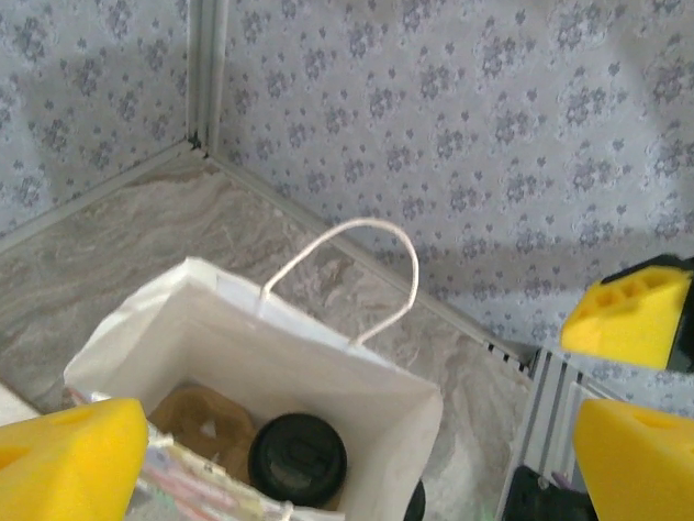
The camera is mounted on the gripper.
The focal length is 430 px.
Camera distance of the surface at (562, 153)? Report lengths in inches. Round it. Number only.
21
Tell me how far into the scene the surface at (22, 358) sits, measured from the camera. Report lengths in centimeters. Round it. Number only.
49
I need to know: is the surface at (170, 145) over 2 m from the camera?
no
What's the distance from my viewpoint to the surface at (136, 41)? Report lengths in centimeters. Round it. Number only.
60
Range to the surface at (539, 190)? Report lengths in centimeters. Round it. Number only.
58
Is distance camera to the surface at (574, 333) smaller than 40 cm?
yes
